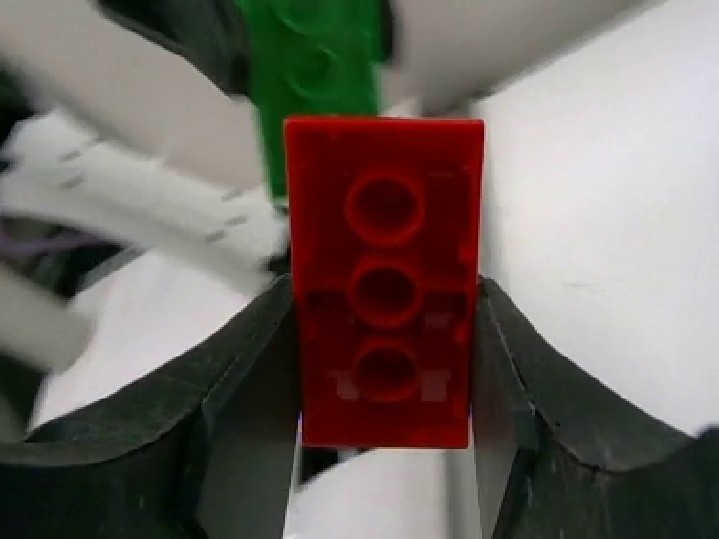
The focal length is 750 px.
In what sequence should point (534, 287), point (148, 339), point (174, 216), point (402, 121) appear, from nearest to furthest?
point (402, 121), point (174, 216), point (534, 287), point (148, 339)

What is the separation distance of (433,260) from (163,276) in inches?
35.29

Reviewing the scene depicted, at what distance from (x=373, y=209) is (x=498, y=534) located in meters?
0.05

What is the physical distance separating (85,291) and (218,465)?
1091 millimetres

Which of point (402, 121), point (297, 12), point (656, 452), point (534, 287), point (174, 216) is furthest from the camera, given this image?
point (534, 287)

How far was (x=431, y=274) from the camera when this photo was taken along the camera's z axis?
127 millimetres

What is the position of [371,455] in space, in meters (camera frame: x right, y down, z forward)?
(0.011, 0.144, 0.604)

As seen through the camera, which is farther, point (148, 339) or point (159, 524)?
point (148, 339)

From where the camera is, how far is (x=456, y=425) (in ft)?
0.46

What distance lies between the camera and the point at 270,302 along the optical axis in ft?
0.42

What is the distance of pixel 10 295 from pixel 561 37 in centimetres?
71.5

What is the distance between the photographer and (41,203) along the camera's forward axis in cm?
50.7

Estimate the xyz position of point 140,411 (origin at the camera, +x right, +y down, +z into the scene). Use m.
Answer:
(-0.023, 0.015, 0.084)

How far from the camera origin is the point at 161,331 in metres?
0.91

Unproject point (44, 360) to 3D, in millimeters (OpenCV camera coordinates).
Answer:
(-399, 113, 1000)

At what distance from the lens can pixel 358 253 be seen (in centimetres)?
12.7

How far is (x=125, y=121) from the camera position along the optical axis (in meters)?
0.86

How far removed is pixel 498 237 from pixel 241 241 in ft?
0.74

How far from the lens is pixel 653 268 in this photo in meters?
0.53

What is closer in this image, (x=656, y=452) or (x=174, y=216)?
(x=656, y=452)

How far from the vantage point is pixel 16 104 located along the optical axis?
0.51 meters

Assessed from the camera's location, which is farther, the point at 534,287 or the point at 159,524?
the point at 534,287

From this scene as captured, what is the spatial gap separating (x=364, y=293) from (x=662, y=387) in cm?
40.8
